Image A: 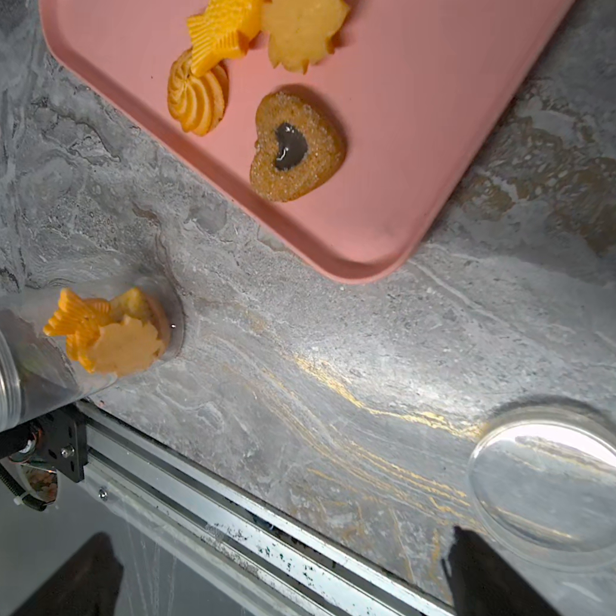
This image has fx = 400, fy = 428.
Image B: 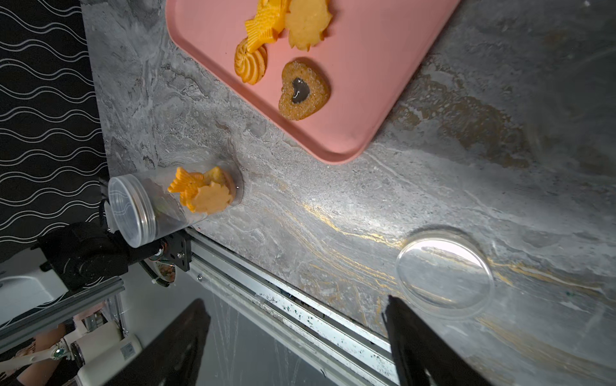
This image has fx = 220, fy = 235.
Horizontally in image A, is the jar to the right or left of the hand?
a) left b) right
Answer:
a
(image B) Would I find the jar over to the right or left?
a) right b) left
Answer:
b
